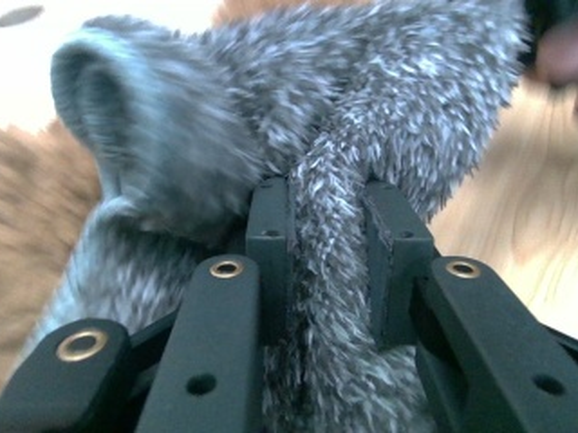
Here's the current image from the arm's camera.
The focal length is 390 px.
Q: Measured from the camera, is point 466,42 farther than point 387,307? Write 1 for yes and 0 for no.
A: 1
Q: Is point 472,199 nearer the camera than point 26,56, or is it the reverse?
A: point 472,199
Q: How far is it from point 387,307 over to point 472,199?
A: approximately 15.5 centimetres
Q: Of point 302,51 and point 434,294, which one is farther from the camera?
A: point 302,51
